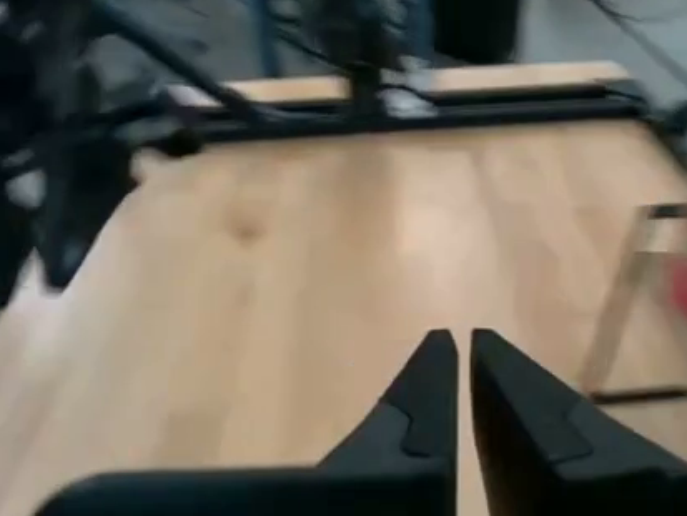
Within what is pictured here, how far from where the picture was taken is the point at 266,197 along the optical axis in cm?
63.1

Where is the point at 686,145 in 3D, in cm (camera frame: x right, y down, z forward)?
(41.0, -13.5, 60.7)

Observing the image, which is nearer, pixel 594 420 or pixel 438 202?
pixel 594 420

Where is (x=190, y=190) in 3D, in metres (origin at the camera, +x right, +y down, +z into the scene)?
(-0.176, -0.078, 0.656)

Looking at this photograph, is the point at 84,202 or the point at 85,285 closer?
the point at 84,202

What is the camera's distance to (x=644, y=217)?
20.96 inches

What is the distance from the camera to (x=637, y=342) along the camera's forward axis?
1.375 feet

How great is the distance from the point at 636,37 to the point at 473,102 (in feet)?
9.346

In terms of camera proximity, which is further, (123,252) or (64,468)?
(123,252)

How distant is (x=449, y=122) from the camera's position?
2.318ft

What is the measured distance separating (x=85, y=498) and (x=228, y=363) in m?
0.428

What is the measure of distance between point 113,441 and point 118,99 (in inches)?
9.88

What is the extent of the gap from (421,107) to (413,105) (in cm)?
1.1

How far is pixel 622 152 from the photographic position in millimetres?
626

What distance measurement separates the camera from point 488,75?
0.802 meters

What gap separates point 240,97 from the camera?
27.99 inches

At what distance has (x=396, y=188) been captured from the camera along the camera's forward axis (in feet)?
2.023

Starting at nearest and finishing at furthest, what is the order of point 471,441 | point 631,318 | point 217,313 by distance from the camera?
point 471,441 < point 631,318 < point 217,313

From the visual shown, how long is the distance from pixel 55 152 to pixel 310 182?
364 mm

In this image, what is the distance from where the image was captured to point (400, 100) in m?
0.723

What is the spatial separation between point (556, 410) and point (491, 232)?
0.493m

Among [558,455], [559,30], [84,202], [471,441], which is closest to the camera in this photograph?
[558,455]

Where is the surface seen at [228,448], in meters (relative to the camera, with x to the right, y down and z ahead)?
(-0.081, 0.136, 0.395)
